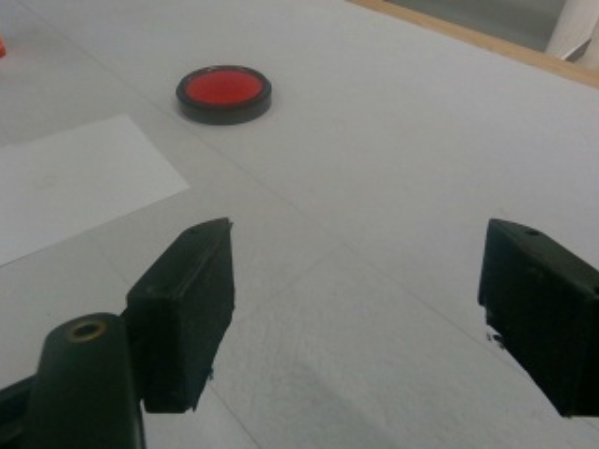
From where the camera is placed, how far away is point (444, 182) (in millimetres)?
246

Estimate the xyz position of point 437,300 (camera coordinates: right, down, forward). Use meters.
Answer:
(0.064, 0.035, 0.185)

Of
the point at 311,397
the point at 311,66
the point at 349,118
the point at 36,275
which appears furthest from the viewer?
the point at 311,66

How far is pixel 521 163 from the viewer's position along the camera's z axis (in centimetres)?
26.0

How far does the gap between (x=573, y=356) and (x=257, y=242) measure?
0.523 ft

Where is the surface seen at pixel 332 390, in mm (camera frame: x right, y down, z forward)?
(13, 64, 156)

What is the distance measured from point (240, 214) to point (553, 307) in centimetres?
17.3

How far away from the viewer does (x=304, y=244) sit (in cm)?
20.9

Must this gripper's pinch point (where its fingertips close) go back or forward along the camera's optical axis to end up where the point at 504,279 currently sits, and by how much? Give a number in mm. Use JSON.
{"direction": "back", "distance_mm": 25}

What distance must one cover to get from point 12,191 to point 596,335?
27.3cm

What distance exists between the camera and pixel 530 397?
153 millimetres

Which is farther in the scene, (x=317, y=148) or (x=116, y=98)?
(x=116, y=98)

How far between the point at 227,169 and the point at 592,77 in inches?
15.31

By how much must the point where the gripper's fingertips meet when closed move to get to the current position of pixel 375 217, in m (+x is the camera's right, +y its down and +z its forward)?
(0.027, -0.010, 0.112)

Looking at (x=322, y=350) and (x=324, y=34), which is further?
(x=324, y=34)

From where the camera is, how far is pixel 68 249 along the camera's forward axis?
20.6 cm

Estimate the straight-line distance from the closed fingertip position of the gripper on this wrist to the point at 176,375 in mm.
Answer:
57

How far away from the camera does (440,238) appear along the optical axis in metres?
0.21

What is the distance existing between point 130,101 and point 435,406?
286 millimetres

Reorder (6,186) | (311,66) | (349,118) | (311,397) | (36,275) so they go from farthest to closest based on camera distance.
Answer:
(311,66), (349,118), (6,186), (36,275), (311,397)

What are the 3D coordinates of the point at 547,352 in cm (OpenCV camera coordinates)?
(4.7, 2.4, 7.3)

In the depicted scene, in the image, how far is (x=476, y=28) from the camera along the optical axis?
152.1 centimetres

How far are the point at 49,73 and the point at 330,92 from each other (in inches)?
8.93

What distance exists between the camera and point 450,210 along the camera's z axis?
0.747 feet

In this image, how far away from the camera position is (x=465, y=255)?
20.4cm

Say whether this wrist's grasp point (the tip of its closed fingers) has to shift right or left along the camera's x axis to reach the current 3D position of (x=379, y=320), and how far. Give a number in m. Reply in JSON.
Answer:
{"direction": "right", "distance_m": 0.020}

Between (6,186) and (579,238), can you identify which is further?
(6,186)
